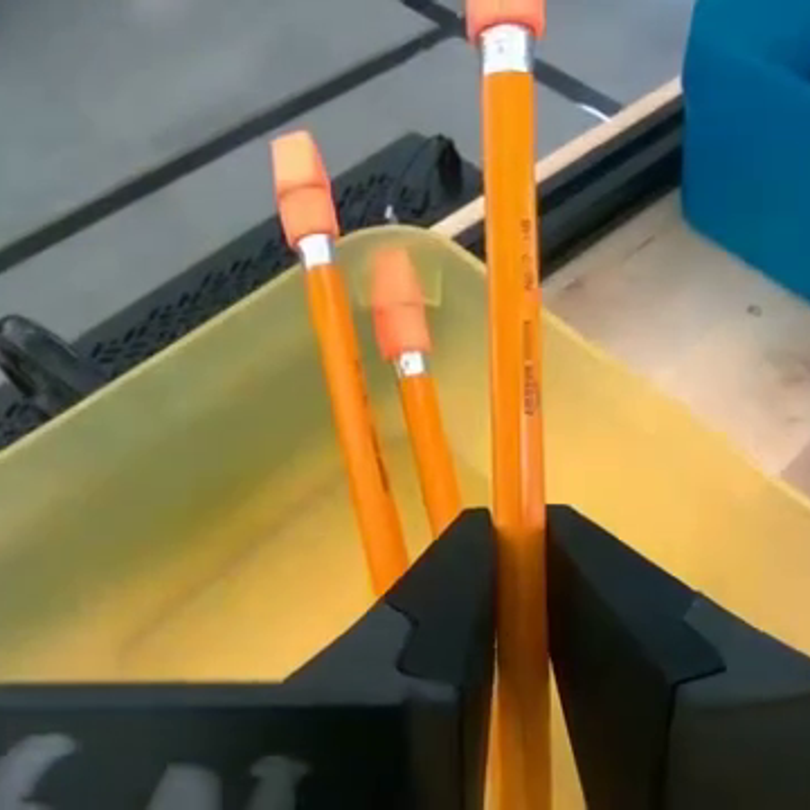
> Sideways, where's the translucent yellow bin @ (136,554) compared to the fingertips? Report lengths in centimeters. Answer in JSON. Positive means right.
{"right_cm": -8.0}
> In gripper coordinates, how is the long orange pencil @ (300,178) offset from the fingertips? Report lengths in centimeters. Answer in JSON. Use signs: + is right and down and forward.
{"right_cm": -3.9, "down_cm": -5.0, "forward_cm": 5.4}
> What's the approach-axis offset to the translucent yellow bin from the fingertips? Report lengths in centimeters. Answer in JSON.
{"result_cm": 4.6}
> How far above or below the gripper's pointing line is the translucent yellow bin in the wrist camera image? Report lengths in centimeters. Answer in JSON. Count down as positive.
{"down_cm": 3.1}
